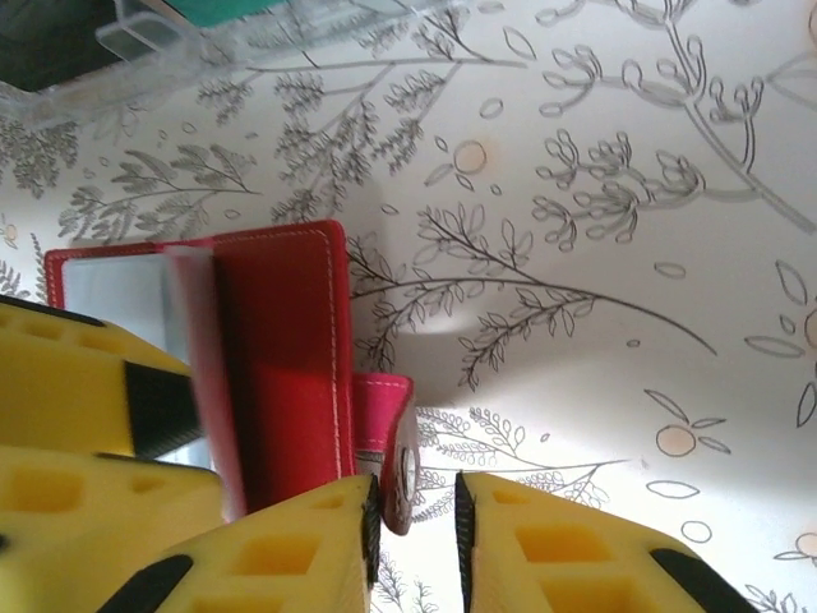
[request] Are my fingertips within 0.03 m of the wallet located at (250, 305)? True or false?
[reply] False.
